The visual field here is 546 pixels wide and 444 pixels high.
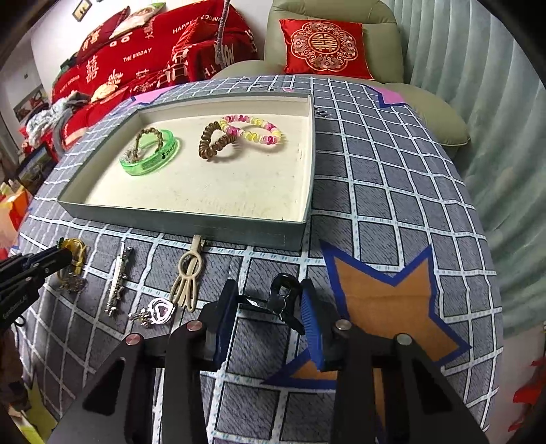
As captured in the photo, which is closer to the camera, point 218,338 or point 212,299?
point 218,338

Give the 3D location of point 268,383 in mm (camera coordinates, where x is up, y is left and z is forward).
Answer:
(-89, -1, 103)

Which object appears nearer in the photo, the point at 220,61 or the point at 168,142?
the point at 168,142

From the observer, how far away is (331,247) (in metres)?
0.15

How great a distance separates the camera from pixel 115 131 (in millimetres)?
235

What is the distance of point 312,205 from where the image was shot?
0.17 metres

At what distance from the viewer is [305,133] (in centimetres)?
22.8

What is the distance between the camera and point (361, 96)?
1.047 feet

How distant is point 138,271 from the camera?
0.14 metres

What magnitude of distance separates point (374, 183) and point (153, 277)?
0.704ft

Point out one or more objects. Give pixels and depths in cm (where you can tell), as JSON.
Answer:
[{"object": "silver heart pendant", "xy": [159, 313], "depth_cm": 12.5}, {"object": "pale green armchair", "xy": [384, 50]}, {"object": "brown coil", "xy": [215, 143]}]

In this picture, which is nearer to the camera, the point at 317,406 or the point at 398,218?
the point at 317,406

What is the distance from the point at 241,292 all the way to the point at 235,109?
9.88 inches

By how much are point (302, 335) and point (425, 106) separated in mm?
835

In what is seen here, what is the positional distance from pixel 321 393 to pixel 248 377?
46mm

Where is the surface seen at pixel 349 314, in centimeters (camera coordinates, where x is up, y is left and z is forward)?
(-5.3, -5.4, 12.3)

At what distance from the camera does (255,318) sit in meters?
0.12

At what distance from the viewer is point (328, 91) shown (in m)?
0.32
